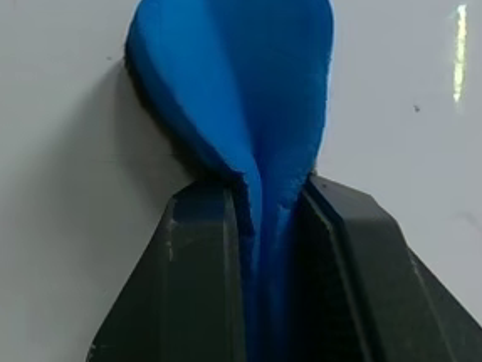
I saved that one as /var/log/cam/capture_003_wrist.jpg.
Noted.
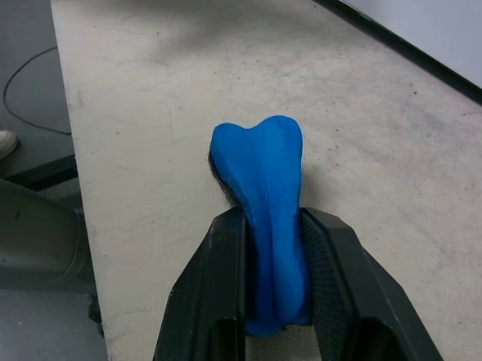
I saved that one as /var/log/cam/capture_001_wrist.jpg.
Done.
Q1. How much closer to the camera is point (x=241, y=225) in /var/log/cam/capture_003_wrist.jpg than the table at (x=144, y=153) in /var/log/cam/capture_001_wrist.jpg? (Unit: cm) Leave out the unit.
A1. 4.8

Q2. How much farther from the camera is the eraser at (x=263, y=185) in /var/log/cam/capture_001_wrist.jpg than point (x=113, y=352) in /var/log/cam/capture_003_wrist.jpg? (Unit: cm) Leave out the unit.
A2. 3.2

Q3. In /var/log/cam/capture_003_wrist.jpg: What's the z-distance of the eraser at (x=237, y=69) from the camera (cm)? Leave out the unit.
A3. 10.1

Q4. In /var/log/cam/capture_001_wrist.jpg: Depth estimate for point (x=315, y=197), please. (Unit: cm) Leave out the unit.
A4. 12.8

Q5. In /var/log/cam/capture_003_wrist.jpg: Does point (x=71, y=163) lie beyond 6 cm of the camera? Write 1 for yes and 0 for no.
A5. 1

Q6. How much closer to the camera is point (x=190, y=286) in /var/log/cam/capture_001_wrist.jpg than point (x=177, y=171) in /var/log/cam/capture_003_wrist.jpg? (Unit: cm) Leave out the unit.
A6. 4.3

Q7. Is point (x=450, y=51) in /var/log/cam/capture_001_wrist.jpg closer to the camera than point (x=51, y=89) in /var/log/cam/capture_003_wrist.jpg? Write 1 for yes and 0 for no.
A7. 0

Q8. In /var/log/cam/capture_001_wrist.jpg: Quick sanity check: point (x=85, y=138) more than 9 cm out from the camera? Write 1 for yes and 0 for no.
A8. 1

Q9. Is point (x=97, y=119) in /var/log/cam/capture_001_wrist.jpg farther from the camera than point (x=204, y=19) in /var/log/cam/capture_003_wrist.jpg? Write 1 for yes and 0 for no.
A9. 1

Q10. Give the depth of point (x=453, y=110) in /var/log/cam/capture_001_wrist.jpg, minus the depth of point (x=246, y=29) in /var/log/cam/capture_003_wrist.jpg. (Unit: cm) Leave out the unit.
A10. 5.6

